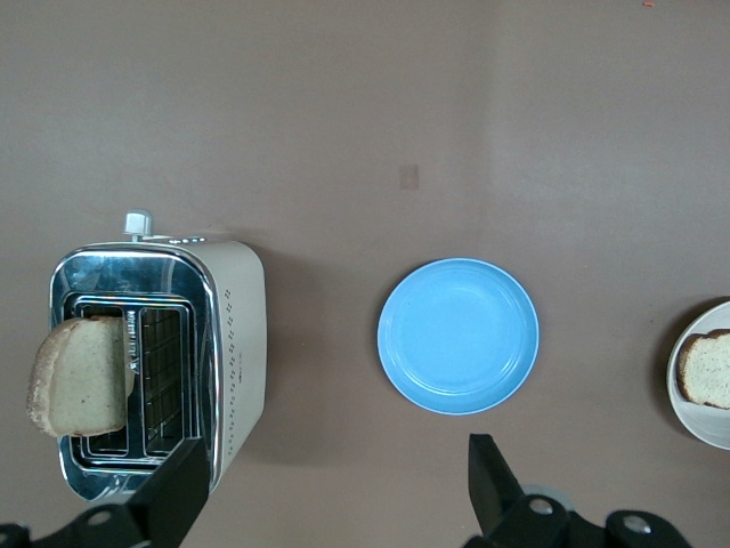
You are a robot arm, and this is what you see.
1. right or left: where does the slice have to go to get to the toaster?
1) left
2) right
1)
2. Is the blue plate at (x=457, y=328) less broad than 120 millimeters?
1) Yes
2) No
2)
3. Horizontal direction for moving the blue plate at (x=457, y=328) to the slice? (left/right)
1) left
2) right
2)
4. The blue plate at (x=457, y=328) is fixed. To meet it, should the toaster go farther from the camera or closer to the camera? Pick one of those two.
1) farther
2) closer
1)
